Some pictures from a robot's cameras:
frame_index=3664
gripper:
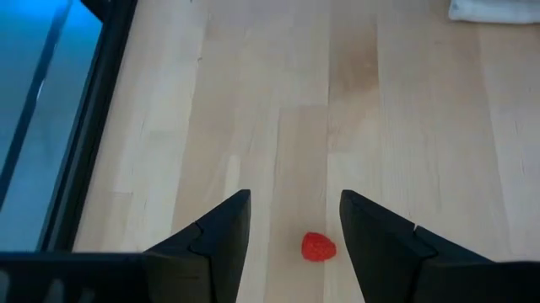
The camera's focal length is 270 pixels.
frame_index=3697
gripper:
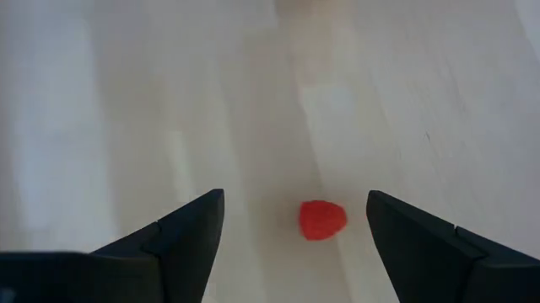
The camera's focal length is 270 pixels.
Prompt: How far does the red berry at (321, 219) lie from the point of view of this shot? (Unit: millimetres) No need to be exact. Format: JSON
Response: {"result_mm": 153}

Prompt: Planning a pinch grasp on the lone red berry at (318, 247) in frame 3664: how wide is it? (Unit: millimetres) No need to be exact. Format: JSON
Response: {"result_mm": 28}

